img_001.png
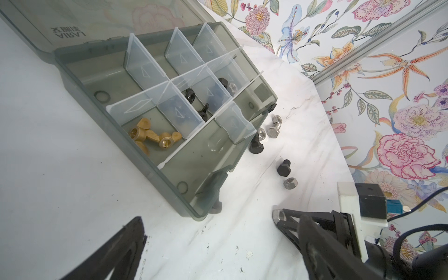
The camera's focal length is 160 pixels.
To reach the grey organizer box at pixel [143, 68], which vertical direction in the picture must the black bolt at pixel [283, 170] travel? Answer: up
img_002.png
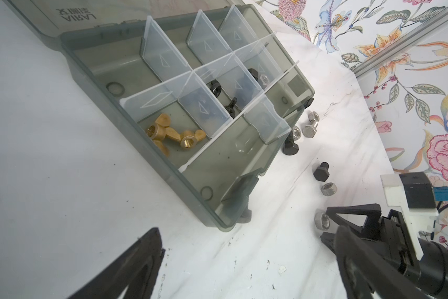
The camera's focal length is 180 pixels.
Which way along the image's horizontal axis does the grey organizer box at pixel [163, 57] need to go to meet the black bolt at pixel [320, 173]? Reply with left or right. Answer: right
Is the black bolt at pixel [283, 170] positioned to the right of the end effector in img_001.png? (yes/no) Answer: yes
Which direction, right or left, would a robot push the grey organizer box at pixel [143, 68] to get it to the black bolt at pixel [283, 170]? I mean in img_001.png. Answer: right
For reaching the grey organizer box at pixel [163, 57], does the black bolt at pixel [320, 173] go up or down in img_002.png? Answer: up
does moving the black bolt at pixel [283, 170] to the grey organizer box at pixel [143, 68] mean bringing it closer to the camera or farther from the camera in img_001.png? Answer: closer
